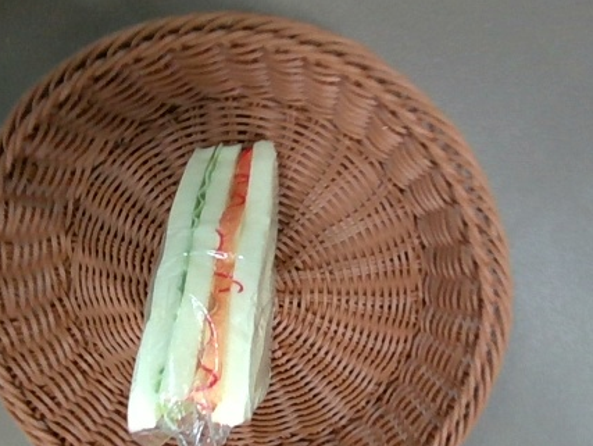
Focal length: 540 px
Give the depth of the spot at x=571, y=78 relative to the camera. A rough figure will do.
Approximately 30 cm

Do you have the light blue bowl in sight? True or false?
False

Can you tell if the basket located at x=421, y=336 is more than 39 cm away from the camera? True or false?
False

